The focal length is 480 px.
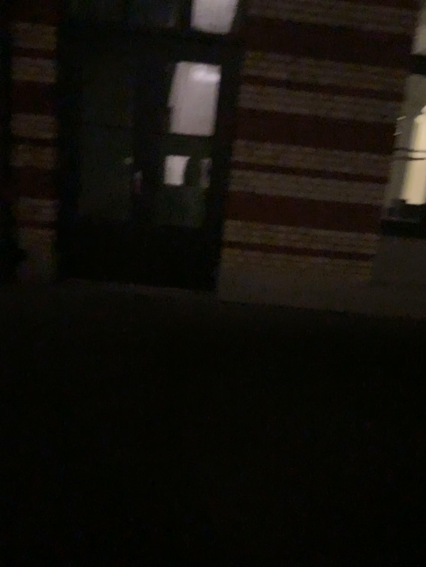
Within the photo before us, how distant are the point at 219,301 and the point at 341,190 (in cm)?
163

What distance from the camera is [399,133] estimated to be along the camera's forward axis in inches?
179

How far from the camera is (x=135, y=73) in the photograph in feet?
15.0

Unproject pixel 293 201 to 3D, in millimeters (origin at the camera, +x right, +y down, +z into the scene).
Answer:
(795, -747, 4684)

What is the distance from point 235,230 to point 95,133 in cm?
168

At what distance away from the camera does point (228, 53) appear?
4480 millimetres

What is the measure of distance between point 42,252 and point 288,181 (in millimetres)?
2536

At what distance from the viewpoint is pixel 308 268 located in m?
4.85

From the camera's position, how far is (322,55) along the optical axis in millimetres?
4348

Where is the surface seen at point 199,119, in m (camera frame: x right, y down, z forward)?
(-0.12, -1.56, 4.71)

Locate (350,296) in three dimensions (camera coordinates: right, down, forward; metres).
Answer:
(1.43, 0.20, 4.92)

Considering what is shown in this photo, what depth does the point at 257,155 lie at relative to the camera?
4570mm

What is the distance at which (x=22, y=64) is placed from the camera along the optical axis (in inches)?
169

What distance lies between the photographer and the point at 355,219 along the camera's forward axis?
186 inches

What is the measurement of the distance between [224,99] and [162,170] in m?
0.92

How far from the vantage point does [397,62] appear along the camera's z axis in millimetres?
4383
